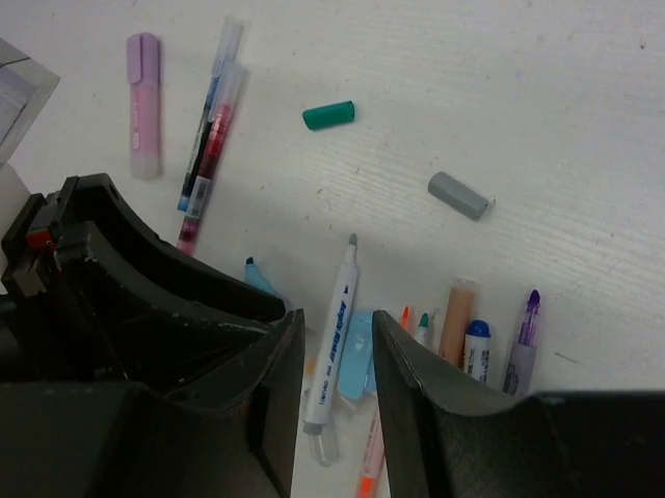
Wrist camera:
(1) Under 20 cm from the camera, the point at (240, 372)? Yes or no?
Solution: yes
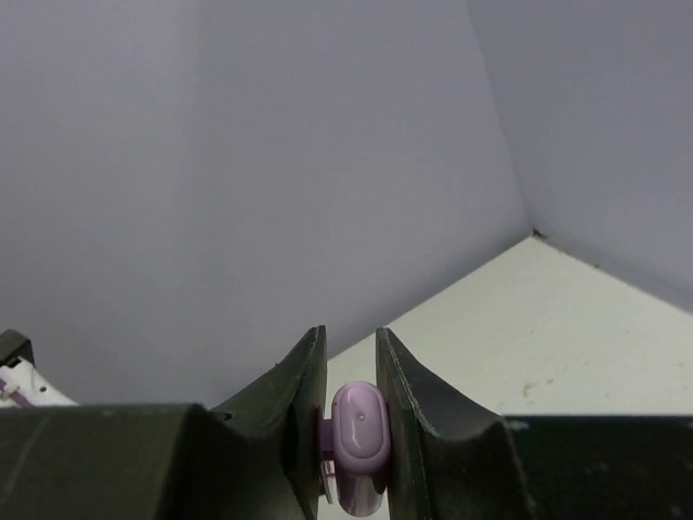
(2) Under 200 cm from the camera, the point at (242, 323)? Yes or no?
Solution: yes
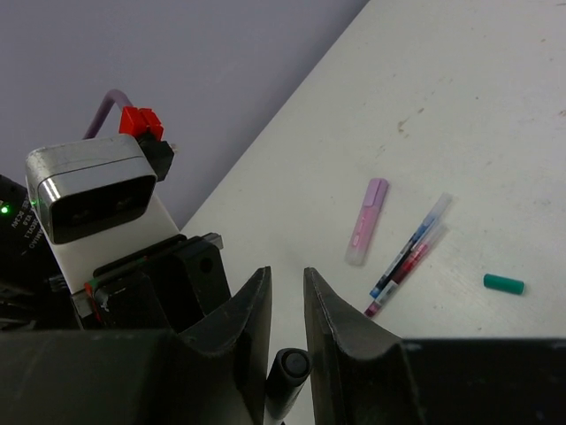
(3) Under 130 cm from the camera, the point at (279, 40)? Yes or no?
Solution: yes
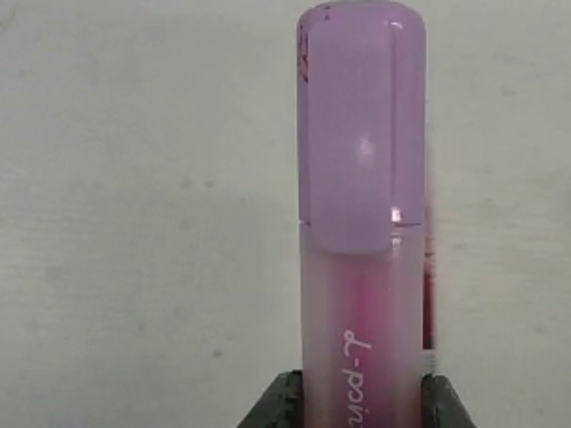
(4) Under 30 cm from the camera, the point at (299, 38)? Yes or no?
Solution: yes
